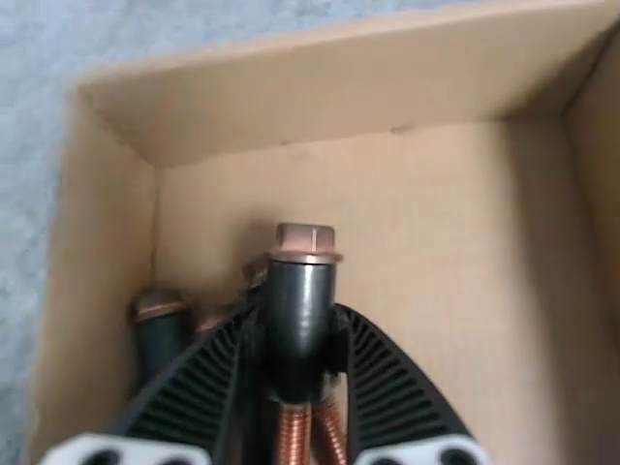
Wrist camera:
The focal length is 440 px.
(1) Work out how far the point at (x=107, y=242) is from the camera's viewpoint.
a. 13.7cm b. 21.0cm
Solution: a
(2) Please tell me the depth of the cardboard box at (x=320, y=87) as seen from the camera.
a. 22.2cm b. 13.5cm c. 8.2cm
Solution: b
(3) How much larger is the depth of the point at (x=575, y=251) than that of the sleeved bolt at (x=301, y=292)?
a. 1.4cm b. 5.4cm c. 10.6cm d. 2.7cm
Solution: d
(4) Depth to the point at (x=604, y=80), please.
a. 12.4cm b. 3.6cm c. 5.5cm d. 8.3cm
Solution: a
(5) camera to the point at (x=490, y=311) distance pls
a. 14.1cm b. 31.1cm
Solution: a
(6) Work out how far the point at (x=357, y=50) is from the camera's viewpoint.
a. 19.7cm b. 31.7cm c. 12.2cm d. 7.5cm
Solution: c
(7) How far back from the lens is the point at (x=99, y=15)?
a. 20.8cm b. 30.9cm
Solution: a
